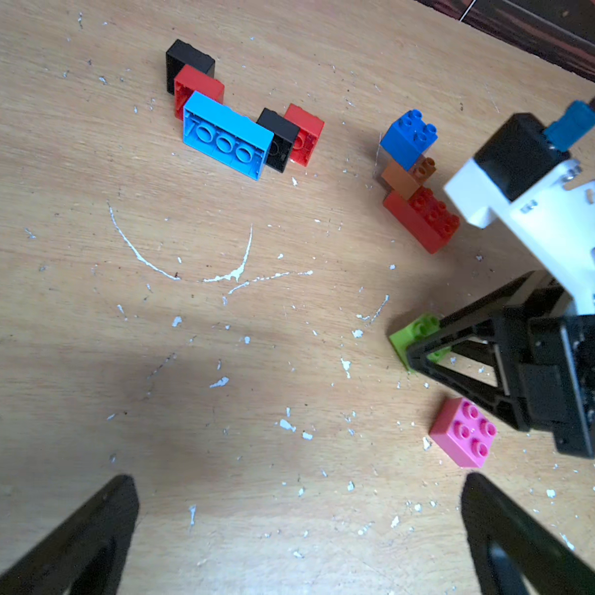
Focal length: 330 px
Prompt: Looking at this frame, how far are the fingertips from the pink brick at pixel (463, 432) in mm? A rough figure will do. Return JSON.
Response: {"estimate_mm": 181}

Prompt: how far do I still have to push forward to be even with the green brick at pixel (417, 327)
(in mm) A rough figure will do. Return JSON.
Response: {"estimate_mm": 145}

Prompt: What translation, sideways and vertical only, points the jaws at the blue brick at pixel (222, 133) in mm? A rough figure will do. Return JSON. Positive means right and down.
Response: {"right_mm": -51, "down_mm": -80}

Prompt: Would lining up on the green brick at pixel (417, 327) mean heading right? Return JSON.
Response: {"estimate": true}

